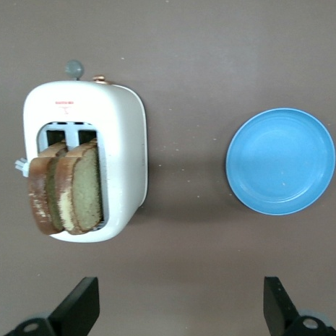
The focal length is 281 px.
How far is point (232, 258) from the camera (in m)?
0.582
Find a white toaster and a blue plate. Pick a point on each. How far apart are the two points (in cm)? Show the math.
White toaster: at (125, 159), depth: about 38.0 cm
Blue plate: at (281, 160), depth: about 52.6 cm
Gap across the image: about 25.4 cm
Depth gap = 52.6 - 38.0 = 14.6 cm
Straight-line distance = sqrt(gap across the image^2 + depth gap^2) = sqrt(25.4^2 + 14.6^2) = 29.3 cm
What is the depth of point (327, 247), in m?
0.575
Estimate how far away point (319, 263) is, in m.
0.584
